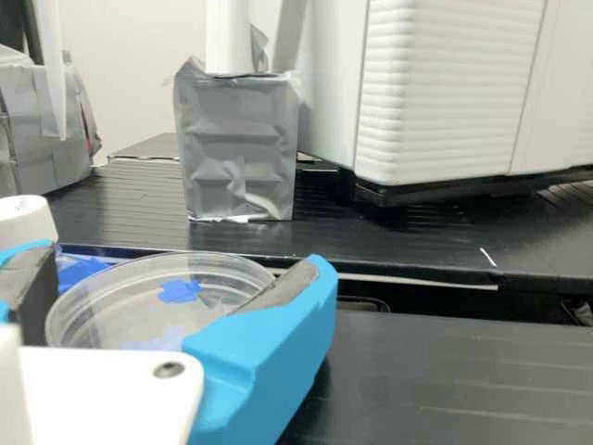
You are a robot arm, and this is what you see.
Tell me whether pixel (256, 209) is closer to the camera than pixel (374, 381).
Answer:
no
i need the depth for pixel (555, 91)
Report lengths in centimetres. Leave out the unit.
Answer:
33.3
Now determine: pixel (141, 75) or pixel (7, 62), which is farther from the camera?
Answer:
pixel (141, 75)
What depth does the camera see pixel (546, 145) at? Report lengths in centimetres. Leave out the unit.
Answer:
35.1
Pixel (493, 119) — depth? Report lengths in centimetres. Leave out the unit.
Answer:
31.4
how far is it pixel (546, 145) to pixel (493, 119)
Report lengths in centimetres. Leave out the unit.
Answer:
7.4
